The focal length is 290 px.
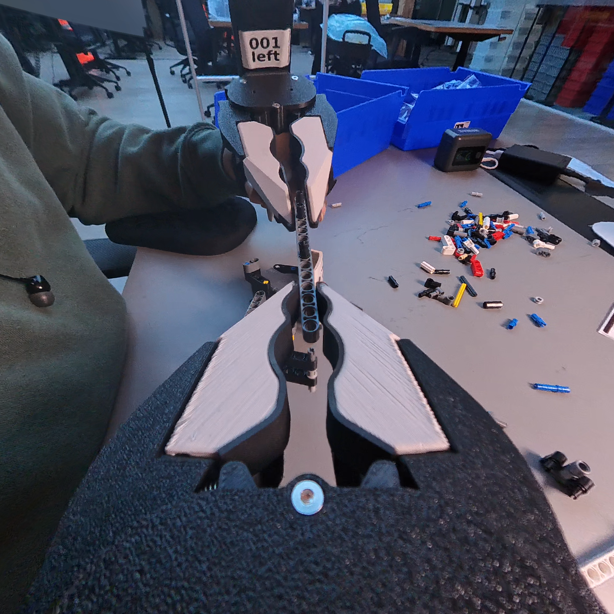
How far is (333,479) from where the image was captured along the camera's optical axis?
181 millimetres

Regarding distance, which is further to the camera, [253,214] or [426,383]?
[253,214]

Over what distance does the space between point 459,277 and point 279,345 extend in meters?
0.295

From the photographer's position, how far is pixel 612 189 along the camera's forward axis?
1.579ft

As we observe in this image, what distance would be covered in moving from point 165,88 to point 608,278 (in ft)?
16.398

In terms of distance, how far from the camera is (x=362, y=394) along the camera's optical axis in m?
0.076

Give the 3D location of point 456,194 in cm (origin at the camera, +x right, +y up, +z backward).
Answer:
(24.5, 18.1, -46.7)

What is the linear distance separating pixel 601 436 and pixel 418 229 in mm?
282

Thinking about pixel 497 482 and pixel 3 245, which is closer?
pixel 497 482

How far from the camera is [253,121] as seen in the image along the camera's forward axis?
0.225 m

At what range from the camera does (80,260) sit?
0.814 feet

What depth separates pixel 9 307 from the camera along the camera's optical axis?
171 mm

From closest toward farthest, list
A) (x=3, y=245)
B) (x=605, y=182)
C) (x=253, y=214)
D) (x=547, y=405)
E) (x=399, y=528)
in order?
(x=399, y=528) < (x=3, y=245) < (x=547, y=405) < (x=253, y=214) < (x=605, y=182)

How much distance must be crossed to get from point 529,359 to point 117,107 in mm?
4404

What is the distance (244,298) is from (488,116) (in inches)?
26.68

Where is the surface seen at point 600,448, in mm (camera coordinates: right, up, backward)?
(207, -100, -195)

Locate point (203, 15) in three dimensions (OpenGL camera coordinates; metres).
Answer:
(-0.799, 2.268, -2.313)

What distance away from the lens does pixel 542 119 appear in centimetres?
347.6

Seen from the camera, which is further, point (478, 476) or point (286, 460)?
point (286, 460)

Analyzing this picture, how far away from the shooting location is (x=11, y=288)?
0.180 m

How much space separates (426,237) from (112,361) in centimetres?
37.0

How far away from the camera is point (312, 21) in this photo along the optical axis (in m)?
2.275

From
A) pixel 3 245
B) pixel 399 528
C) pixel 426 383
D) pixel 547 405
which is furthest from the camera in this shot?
pixel 547 405
